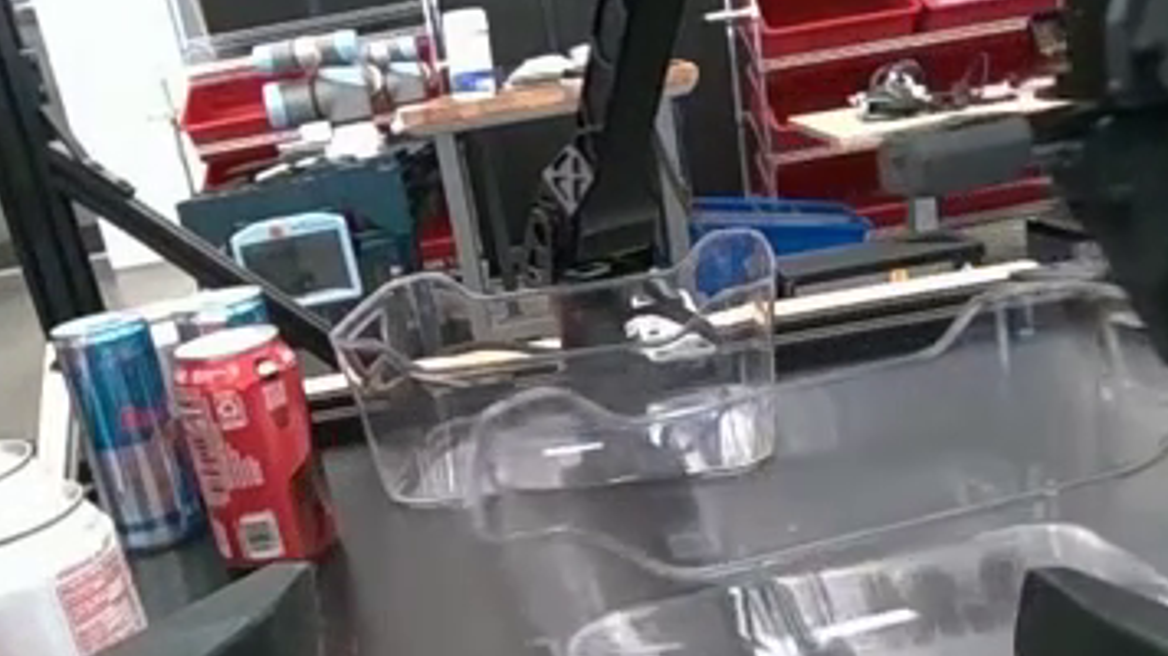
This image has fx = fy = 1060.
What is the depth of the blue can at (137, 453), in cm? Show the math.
Physical size ~ 14.0 cm
Edge pixels: (96, 317), (166, 546)
Size in the image = sqrt((166 - 96)**2 + (546 - 317)**2) = 239 px
Depth = focal length * physical size / size in the image = 1060 * 14.0 / 239 = 62.1 cm
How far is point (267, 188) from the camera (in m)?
2.707
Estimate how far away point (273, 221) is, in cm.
266.7
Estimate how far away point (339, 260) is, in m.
2.810
